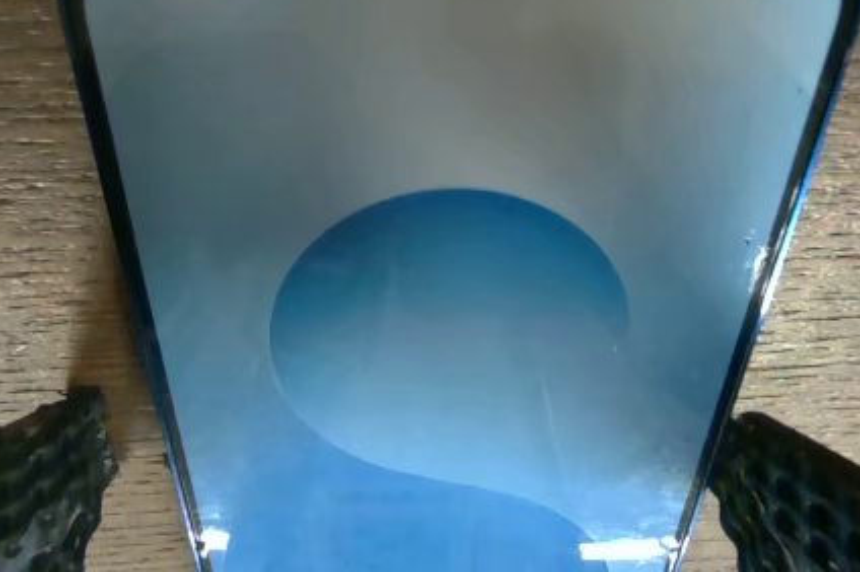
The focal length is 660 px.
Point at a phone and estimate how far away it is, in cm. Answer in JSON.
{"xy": [455, 114], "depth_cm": 6.8}
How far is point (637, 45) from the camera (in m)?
0.064
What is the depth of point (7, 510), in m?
0.077
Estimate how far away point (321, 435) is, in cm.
8.9
